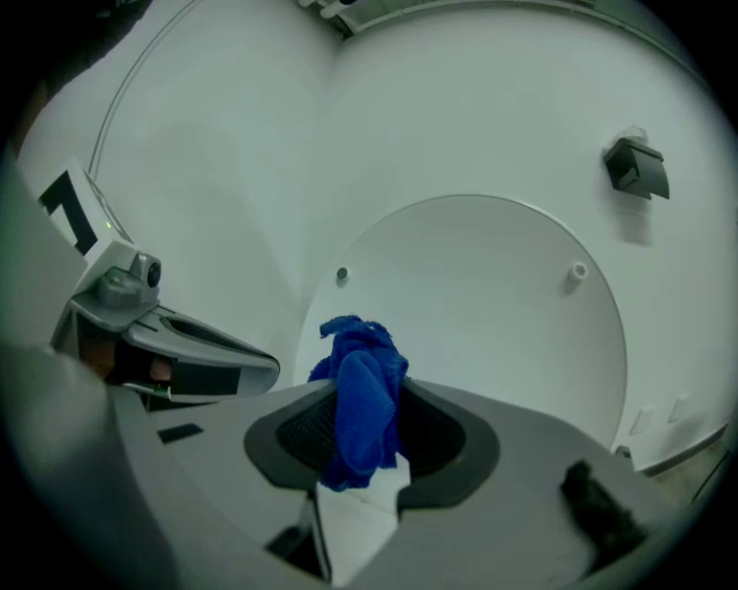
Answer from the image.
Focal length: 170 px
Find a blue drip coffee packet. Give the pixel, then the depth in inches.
This photo doesn't show any blue drip coffee packet.
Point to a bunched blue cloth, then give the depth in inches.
(363,398), 3.1 in
